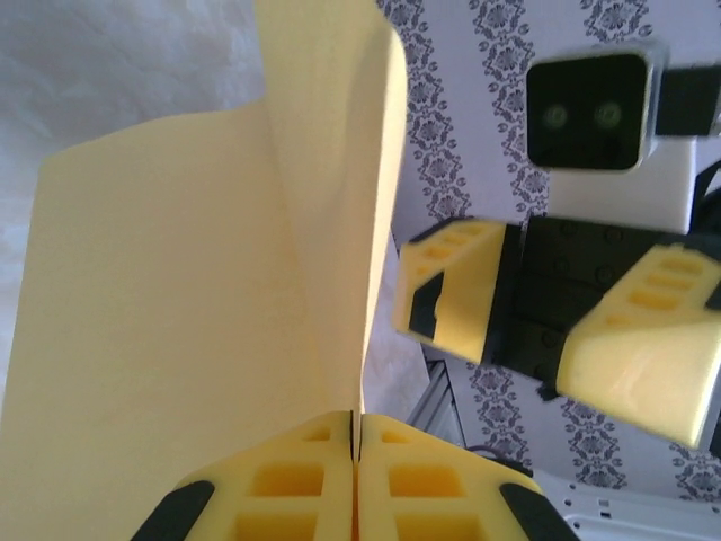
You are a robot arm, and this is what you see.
Please report the distance between the lens and point <614, 339>. Report lengths in millimeters.
102
Please report the distance between the lens and point <560, 374>. Report lengths in millimeters.
107
Please report the distance between the lens and point <399, 380>. Report lengths in millimeters.
585
Please report the distance between the lens and point <655, 143>. Report lengths in millimeters.
150
Please report the distance between the lens and point <320, 432>. Report lengths in millimeters.
81
Please report the distance between the lens and point <432, 108>. Report lengths in millimeters.
682
